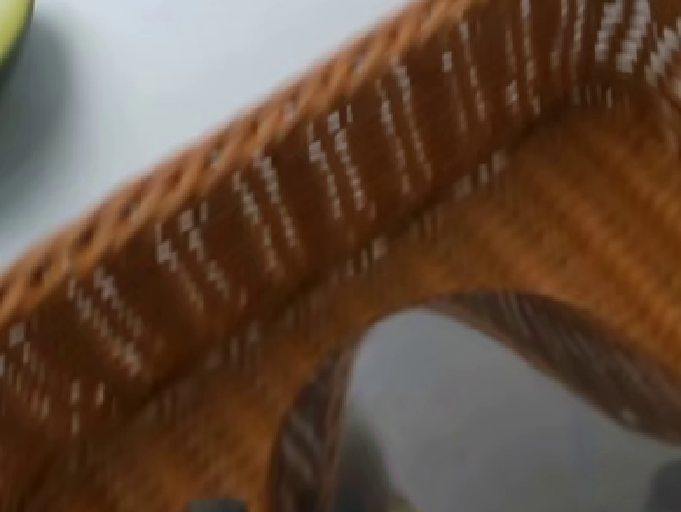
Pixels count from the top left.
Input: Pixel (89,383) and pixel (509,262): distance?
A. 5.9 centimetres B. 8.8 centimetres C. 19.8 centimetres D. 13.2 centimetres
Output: D
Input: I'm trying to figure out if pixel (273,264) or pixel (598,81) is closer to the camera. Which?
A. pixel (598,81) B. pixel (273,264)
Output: B
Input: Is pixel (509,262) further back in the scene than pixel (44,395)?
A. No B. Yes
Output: B
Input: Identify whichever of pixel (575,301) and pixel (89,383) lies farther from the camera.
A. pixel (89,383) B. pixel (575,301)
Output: B
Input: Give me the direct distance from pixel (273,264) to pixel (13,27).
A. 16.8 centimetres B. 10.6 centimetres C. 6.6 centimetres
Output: B
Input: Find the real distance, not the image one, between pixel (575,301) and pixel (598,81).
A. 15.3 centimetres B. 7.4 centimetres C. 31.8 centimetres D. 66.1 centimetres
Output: B
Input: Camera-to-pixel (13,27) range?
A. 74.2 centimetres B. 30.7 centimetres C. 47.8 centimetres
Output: B
